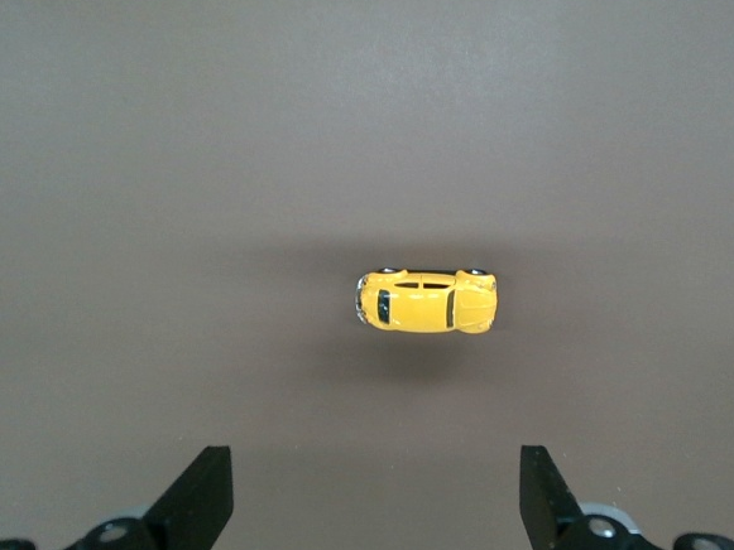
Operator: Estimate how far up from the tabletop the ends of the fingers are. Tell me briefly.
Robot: The drop is 0.234 m.
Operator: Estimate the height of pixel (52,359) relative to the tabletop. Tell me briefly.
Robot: It's 0.000 m up.
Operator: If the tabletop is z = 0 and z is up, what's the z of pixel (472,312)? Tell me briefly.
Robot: It's 0.024 m up.
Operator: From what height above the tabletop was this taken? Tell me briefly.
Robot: The camera is at 0.380 m.
